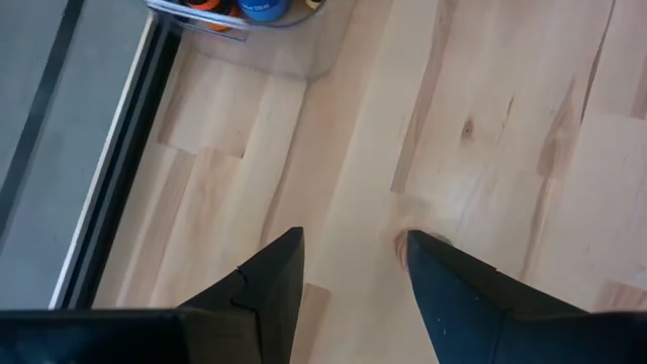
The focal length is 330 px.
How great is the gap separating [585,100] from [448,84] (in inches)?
4.29

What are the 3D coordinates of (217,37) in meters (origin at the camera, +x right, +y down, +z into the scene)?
(-0.102, -0.138, 0.306)

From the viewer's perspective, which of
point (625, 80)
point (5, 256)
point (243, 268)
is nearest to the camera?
point (243, 268)

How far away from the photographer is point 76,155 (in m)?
1.25

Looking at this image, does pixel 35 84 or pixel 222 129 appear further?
pixel 35 84

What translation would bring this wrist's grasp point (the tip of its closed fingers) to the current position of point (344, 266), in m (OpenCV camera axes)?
(0.005, 0.049, 0.165)

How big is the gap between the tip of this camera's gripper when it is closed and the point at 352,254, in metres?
0.17

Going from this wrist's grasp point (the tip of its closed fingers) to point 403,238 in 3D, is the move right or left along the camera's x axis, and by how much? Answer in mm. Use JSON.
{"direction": "right", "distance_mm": 54}

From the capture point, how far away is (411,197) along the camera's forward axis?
0.27m

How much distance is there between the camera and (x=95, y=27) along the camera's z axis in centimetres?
128.3

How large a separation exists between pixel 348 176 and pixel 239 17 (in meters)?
0.18

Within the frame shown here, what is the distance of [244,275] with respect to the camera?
7.3cm

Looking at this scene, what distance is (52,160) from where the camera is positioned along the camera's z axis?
125.9 cm

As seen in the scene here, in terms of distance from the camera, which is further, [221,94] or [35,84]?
[35,84]

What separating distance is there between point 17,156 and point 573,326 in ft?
5.77

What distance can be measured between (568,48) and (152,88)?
0.36 metres

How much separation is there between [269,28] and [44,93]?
4.815ft

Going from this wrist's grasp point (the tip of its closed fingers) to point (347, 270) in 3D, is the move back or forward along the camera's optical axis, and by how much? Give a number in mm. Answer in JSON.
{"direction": "forward", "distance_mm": 165}

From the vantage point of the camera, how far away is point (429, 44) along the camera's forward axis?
28.2cm

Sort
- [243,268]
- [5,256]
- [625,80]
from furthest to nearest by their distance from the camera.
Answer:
1. [5,256]
2. [625,80]
3. [243,268]

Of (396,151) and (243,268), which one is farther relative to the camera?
(396,151)

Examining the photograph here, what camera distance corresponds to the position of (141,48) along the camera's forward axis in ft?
0.97

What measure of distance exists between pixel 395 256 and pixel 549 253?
0.394 feet

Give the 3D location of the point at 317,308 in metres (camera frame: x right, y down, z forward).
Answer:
(-0.007, 0.104, 0.275)

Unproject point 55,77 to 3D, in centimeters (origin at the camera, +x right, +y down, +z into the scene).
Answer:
(-107.8, -42.8, 128.6)

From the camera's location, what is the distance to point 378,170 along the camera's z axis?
0.28m

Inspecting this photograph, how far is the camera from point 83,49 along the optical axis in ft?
4.21
